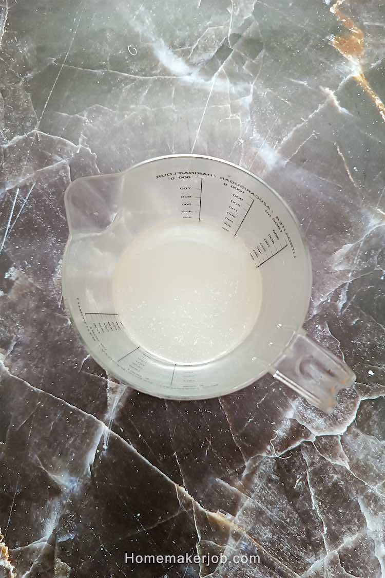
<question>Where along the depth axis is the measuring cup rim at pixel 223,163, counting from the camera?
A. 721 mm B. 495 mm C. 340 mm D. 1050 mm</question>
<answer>C.</answer>
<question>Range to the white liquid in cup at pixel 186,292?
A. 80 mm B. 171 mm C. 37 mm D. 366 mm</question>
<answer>D.</answer>
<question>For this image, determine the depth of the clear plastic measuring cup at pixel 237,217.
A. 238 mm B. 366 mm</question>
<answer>B.</answer>
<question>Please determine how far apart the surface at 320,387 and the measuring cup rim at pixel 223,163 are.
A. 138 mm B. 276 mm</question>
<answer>A.</answer>
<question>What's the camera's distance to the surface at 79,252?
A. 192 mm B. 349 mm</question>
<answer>B.</answer>
